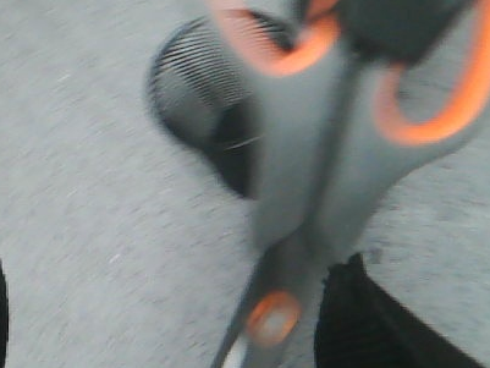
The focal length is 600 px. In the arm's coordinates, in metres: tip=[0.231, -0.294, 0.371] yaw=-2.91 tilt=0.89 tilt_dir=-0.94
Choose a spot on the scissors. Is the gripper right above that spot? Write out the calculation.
Scissors: at (312, 170)
Going straight down, the gripper lands at: (246, 338)
Gap right in the picture ≈ 0.026 m
Gap up in the picture ≈ 0.035 m
Picture right, in the arm's axes = (cos(yaw), sin(yaw)) = (cos(-2.91), sin(-2.91)) = (-0.973, -0.230)
Picture up, in the arm's axes = (-sin(yaw), cos(yaw)) = (0.230, -0.973)
Move = gap right · picture right + gap up · picture up = 0.026 · (-0.973, -0.230) + 0.035 · (0.230, -0.973) = (-0.017, -0.040) m
Goal = tip + move = (0.231, -0.294) + (-0.017, -0.040) = (0.214, -0.334) m
Length of the move = √((-0.017)² + (-0.040)²) = 0.043 m
Lined up (within 0.02 m)? 0.043 ≥ 0.02, so no
